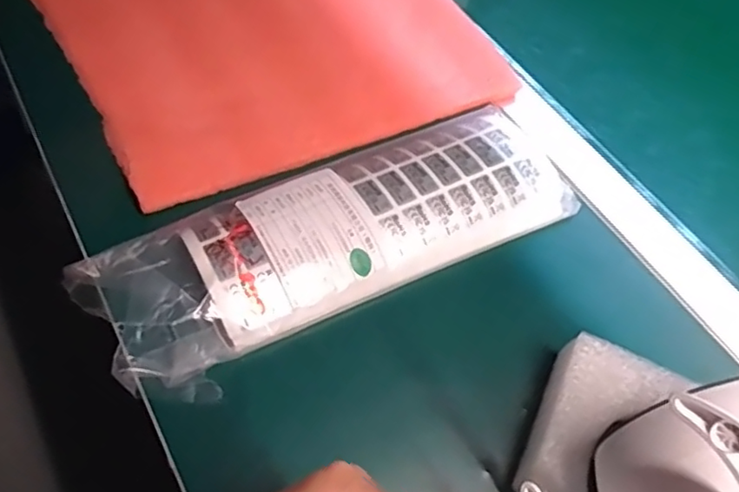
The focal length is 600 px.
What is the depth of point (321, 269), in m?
0.401
